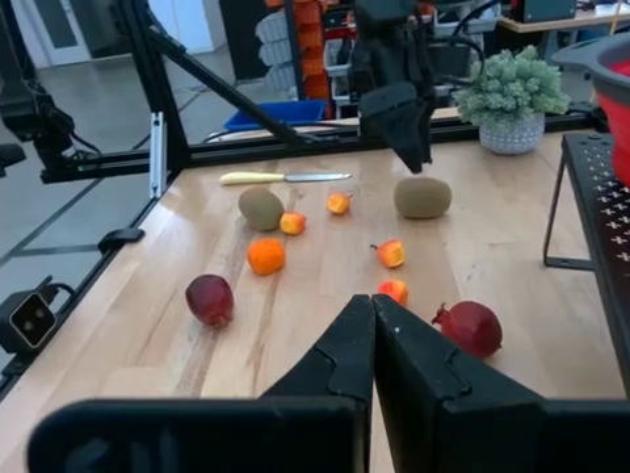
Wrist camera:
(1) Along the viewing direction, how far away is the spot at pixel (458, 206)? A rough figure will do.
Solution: The depth is 0.55 m.
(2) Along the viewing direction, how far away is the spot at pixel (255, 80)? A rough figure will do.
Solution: The depth is 4.45 m.
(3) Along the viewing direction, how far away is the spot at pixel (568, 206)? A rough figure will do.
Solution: The depth is 0.51 m.
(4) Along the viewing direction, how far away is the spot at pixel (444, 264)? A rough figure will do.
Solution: The depth is 0.45 m.
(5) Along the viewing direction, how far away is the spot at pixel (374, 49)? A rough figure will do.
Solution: The depth is 0.44 m.
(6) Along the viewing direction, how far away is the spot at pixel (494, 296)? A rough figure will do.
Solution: The depth is 0.40 m.
